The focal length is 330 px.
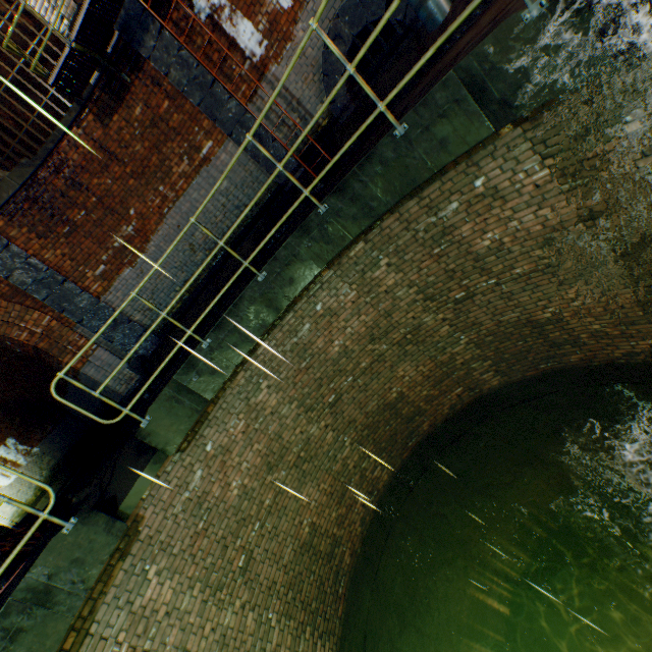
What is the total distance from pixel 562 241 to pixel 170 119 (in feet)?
25.8

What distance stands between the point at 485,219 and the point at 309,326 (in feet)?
10.7

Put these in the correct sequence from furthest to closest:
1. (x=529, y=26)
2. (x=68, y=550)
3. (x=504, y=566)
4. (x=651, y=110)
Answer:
(x=504, y=566)
(x=68, y=550)
(x=651, y=110)
(x=529, y=26)

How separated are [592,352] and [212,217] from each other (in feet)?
27.0

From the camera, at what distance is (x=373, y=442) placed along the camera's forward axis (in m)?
6.95

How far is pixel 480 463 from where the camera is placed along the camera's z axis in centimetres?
765

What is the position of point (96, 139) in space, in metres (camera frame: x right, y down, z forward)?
(-5.03, -4.10, 7.14)

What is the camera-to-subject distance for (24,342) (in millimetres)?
7031

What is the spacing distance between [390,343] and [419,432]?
236 centimetres

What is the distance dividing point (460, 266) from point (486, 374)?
8.45 feet

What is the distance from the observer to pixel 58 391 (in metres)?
13.1

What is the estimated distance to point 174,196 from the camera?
7.73 meters

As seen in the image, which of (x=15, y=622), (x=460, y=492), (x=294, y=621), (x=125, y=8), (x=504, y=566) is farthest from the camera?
(x=504, y=566)

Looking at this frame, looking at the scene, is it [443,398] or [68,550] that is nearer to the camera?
[68,550]

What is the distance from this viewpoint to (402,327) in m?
6.02

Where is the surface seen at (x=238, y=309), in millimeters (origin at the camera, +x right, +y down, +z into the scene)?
(-1424, -275, 5328)

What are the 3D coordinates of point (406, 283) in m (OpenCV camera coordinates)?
(1.36, -0.71, 5.47)

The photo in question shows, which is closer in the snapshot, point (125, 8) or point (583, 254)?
point (583, 254)

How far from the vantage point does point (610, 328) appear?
15.6ft

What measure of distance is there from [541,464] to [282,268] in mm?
7676

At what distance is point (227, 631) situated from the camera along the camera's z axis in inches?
189

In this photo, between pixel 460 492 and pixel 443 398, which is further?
pixel 460 492

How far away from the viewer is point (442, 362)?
20.9 feet
